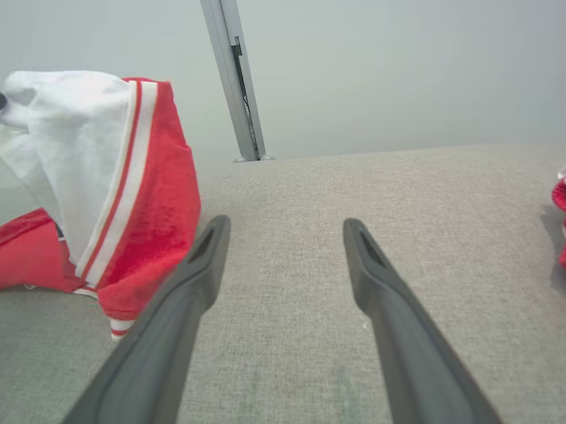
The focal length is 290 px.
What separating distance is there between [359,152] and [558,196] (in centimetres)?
47.4

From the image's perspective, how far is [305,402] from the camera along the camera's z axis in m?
0.147

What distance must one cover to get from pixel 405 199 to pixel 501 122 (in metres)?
0.478

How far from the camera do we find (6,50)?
62.0 cm

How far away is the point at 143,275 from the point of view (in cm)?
20.1

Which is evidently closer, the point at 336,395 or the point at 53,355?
the point at 336,395

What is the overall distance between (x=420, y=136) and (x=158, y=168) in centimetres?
57.9

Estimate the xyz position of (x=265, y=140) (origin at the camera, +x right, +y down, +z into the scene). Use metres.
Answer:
(-0.042, -0.171, 0.683)

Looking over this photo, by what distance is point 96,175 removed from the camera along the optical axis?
18.5 cm

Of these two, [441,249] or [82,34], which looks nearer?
[441,249]

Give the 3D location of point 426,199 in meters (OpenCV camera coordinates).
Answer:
(0.135, -0.012, 0.268)

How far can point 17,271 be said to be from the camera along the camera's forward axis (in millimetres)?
262

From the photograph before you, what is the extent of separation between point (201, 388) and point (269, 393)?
3.9cm

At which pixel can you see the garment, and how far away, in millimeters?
[148,177], 200 millimeters

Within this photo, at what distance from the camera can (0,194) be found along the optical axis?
19.31 inches

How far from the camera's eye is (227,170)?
39.4 centimetres

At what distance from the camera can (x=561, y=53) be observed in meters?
0.484

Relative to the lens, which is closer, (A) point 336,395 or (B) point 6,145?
(A) point 336,395
